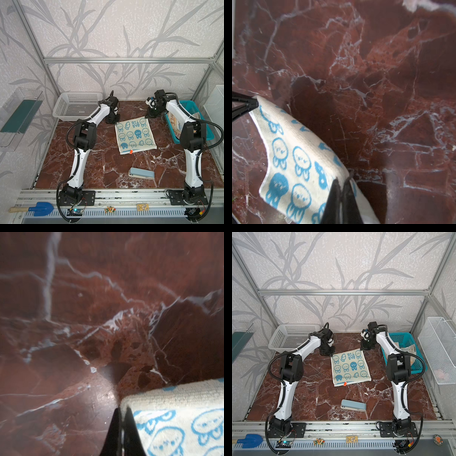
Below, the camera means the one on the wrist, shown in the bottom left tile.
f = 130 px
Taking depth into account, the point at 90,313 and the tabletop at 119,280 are 3.5cm apart.
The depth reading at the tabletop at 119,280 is 10.3cm.
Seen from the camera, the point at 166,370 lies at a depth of 13.1cm.
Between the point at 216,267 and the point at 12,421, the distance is 23.3cm.
